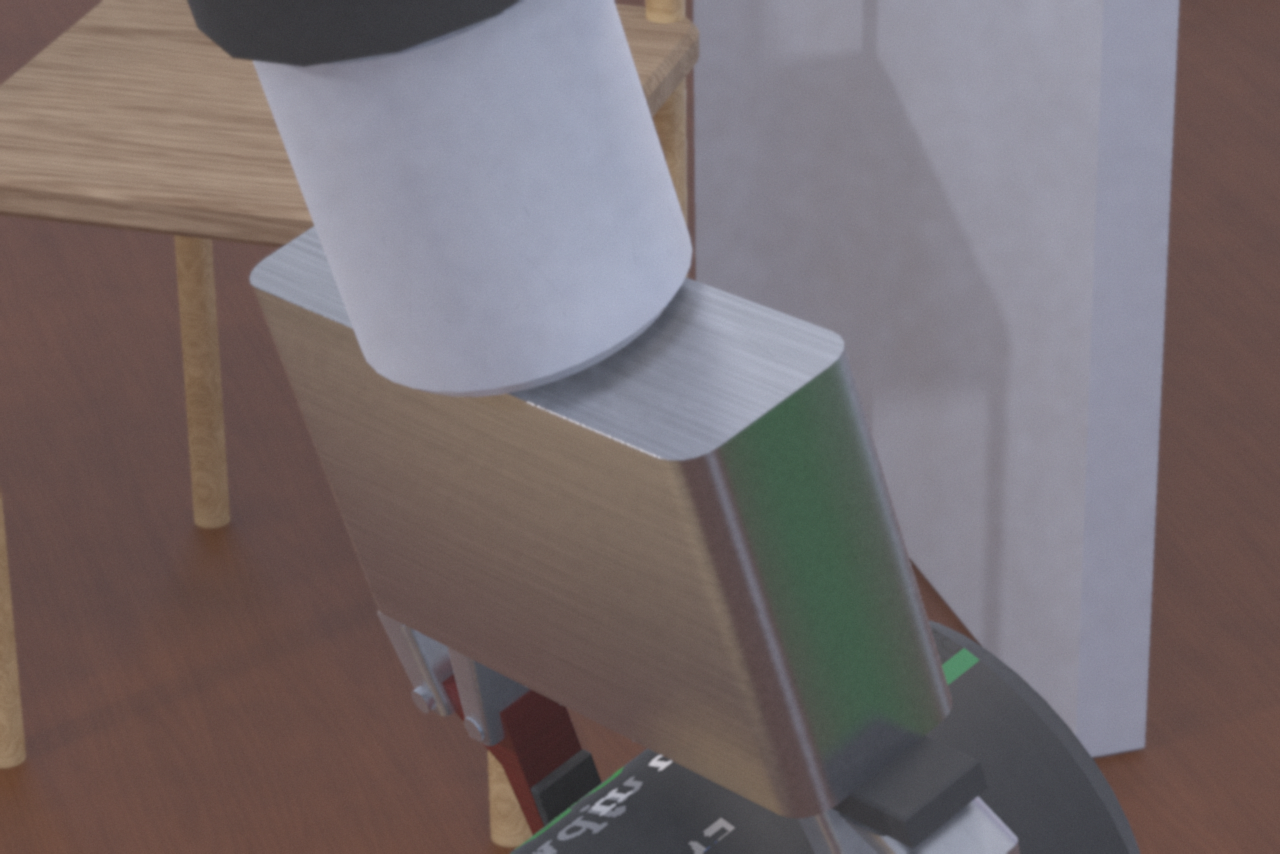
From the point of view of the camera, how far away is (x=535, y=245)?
572 mm

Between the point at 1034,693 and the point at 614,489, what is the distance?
4.58 inches

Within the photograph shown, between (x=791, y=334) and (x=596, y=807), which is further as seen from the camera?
(x=596, y=807)

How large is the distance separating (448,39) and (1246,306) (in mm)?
3086

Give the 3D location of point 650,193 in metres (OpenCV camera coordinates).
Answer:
(0.001, -0.033, 0.584)

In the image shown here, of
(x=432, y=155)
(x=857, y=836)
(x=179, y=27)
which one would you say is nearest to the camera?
(x=432, y=155)

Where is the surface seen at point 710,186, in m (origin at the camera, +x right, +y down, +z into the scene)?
(0.060, -0.206, 3.527)

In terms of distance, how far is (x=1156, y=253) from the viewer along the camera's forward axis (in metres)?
2.742

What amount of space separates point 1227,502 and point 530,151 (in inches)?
107.72

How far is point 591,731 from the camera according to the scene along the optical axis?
9.685 feet

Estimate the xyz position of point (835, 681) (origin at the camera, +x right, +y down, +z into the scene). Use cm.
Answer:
(2.8, 3.6, 58.6)

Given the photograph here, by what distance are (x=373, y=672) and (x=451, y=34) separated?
2496 millimetres

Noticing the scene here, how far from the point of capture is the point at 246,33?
55.6 cm

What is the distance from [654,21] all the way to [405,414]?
233.8 centimetres

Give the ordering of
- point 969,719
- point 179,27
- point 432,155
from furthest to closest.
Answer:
point 179,27 → point 969,719 → point 432,155

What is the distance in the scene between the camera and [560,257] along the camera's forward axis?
22.60 inches

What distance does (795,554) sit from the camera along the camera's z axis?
1.883 ft

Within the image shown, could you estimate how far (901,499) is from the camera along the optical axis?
10.407ft

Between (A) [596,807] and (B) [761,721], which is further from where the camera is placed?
(A) [596,807]

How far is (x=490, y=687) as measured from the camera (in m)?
0.677

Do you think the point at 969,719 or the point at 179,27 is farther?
the point at 179,27

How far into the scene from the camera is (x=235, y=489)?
3.302m

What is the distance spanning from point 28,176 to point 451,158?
85.52 inches
